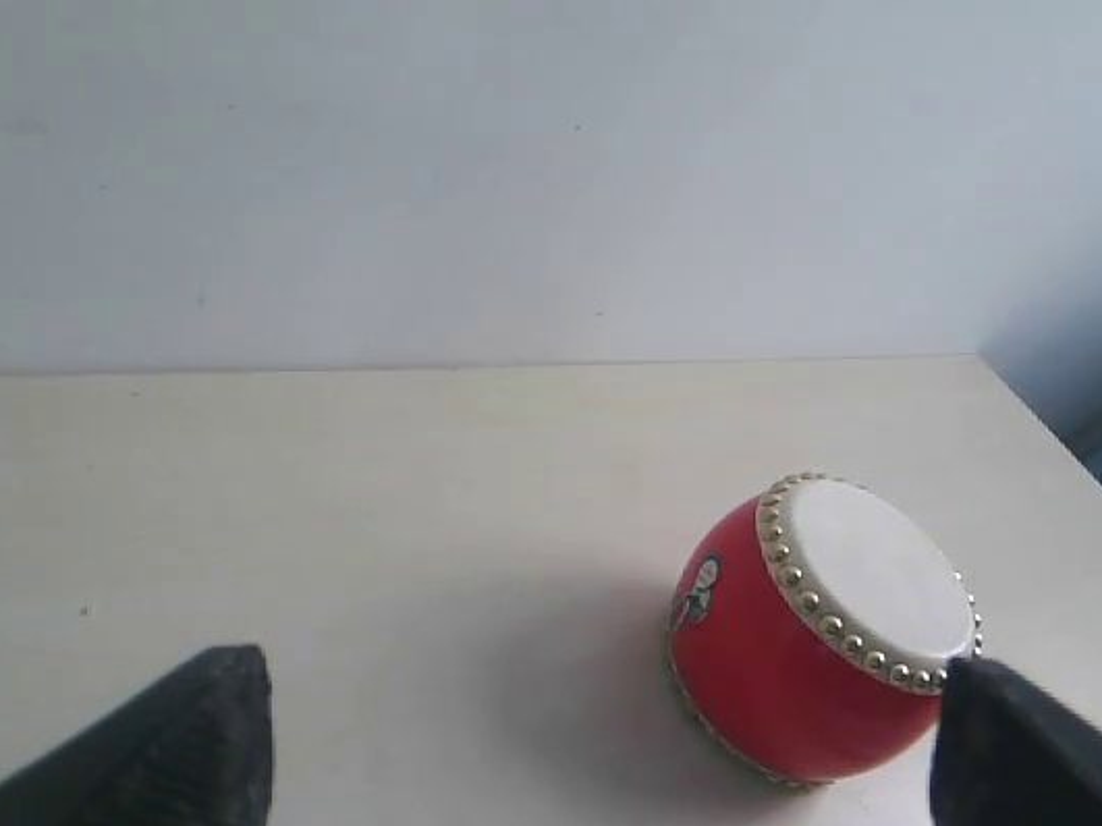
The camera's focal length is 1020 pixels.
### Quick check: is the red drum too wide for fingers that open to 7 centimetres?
Yes.

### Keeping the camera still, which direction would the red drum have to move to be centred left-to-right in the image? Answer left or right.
Left.

